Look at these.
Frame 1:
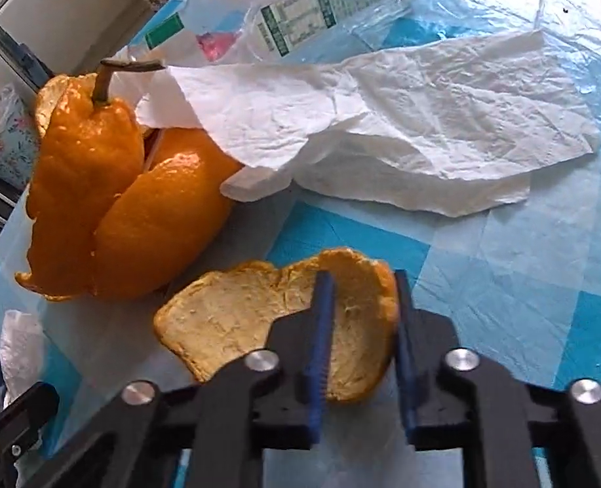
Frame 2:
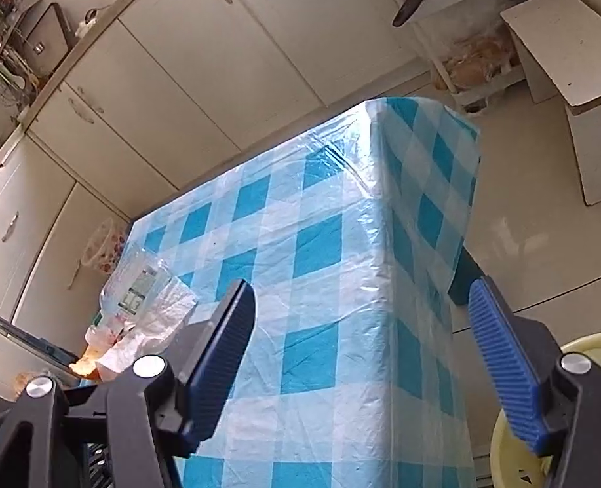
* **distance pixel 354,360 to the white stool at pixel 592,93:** 0.50 metres
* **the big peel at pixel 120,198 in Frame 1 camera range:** 0.12 metres
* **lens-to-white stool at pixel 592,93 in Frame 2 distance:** 0.44 metres
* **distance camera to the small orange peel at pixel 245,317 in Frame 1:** 0.14 metres
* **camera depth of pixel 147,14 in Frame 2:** 1.02 metres
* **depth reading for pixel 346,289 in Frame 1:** 0.12 metres
